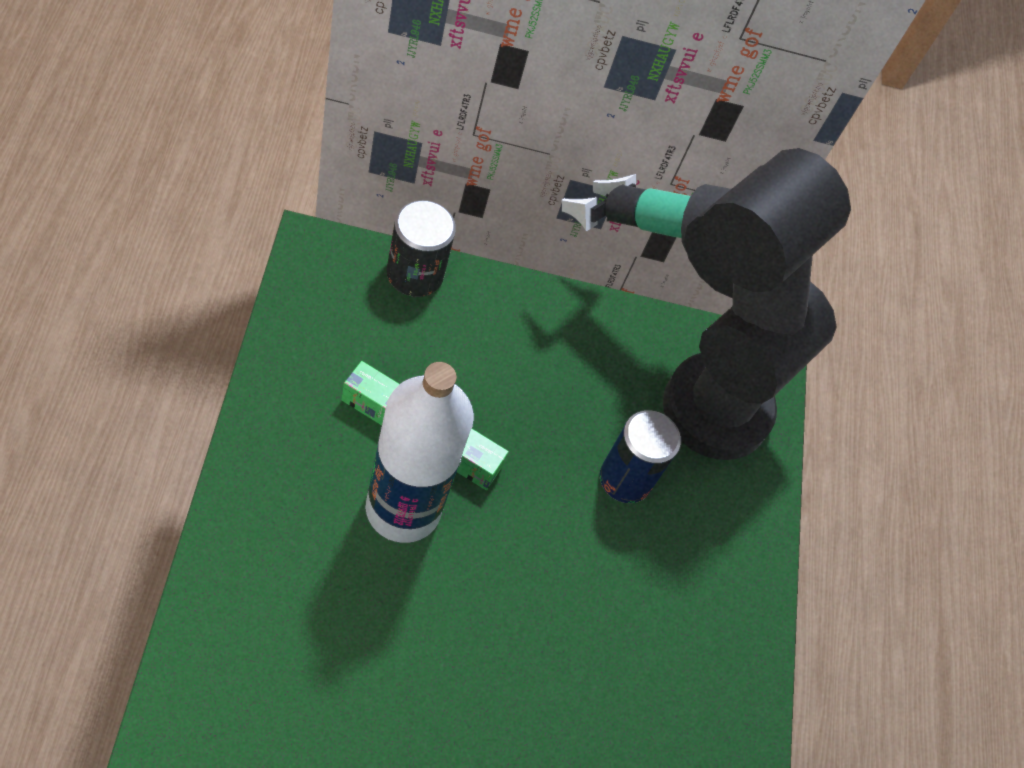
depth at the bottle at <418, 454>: 1.2m
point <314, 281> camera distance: 1.6m
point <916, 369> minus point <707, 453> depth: 0.9m
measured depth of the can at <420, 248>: 1.5m
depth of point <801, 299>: 1.3m
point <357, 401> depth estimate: 1.5m
